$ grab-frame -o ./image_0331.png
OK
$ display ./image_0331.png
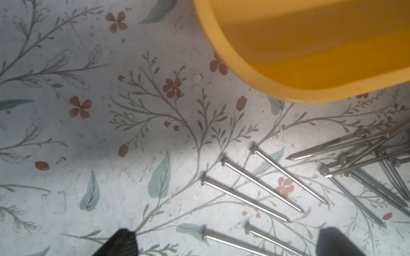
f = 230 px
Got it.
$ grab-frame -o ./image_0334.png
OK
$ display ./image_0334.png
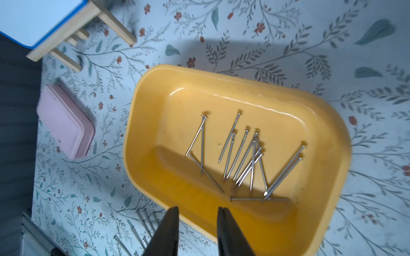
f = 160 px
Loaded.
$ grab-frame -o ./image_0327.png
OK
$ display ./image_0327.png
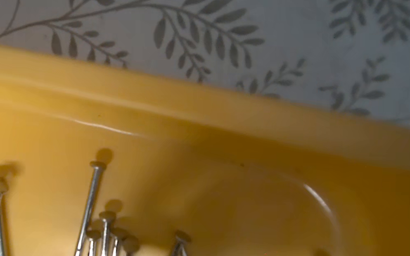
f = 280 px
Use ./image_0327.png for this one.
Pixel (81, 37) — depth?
Roughly 10.6 centimetres from the viewpoint.

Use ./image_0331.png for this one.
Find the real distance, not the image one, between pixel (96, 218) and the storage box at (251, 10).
Straight line: 16.3 centimetres.

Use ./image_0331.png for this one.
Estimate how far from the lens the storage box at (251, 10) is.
Close to 14.1 centimetres.

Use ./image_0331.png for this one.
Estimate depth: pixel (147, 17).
About 14.1 centimetres.

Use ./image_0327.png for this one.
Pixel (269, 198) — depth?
11.2 centimetres.

